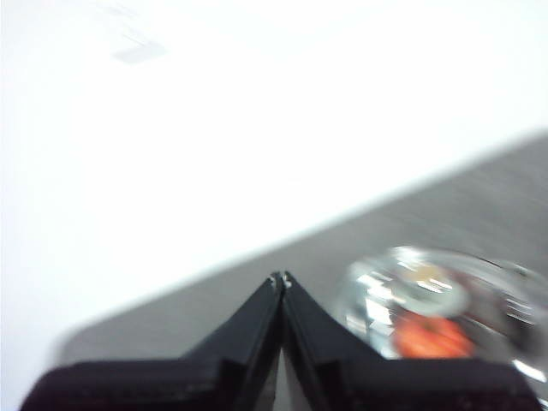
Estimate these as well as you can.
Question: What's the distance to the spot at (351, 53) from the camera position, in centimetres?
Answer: I'd say 82.5 centimetres.

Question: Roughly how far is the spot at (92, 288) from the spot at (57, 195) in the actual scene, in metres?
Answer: About 0.204 metres, straight-line.

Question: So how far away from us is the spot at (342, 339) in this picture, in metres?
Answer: 0.086 metres, roughly.

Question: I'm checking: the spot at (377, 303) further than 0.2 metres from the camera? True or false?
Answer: true

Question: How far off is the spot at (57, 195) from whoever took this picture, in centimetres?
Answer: It's about 74.5 centimetres away.

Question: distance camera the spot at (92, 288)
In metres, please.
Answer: It's about 0.811 metres away.

